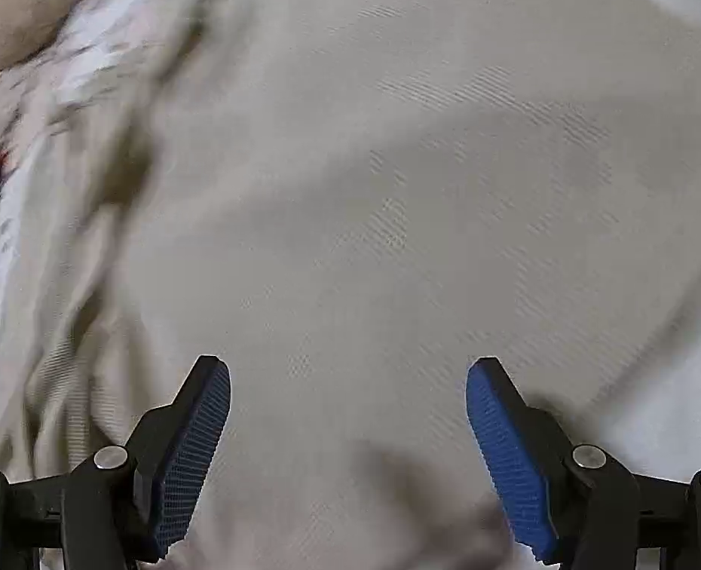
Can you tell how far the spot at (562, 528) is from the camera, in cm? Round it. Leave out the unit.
7
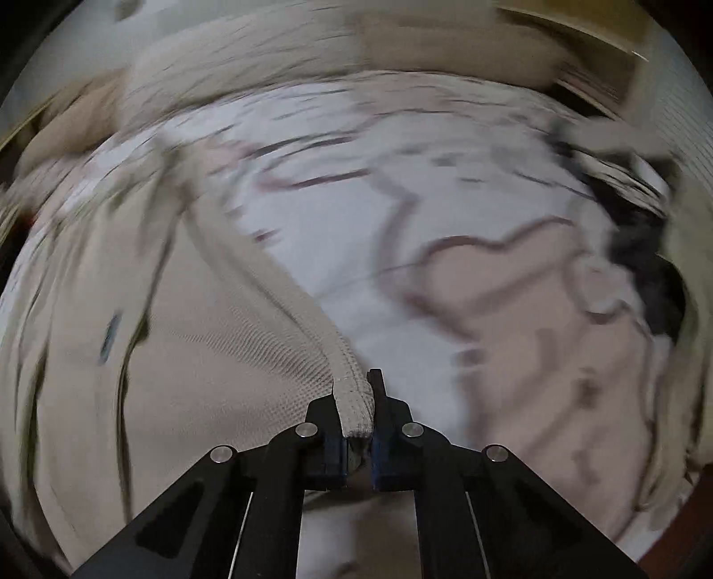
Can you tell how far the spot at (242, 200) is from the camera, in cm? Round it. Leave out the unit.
26
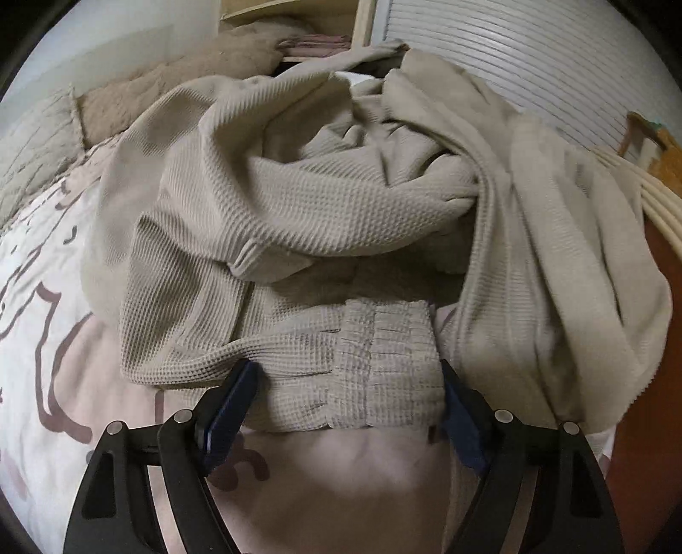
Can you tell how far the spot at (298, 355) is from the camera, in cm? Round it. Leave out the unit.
10
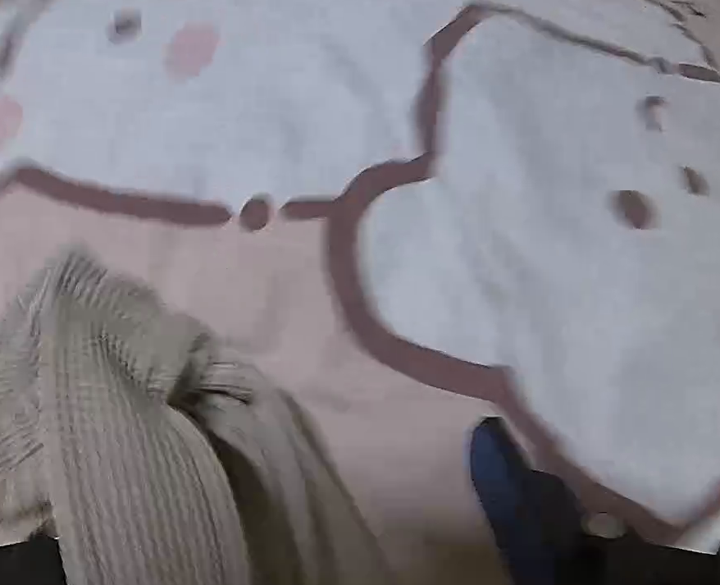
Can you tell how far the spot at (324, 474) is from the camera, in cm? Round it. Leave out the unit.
15
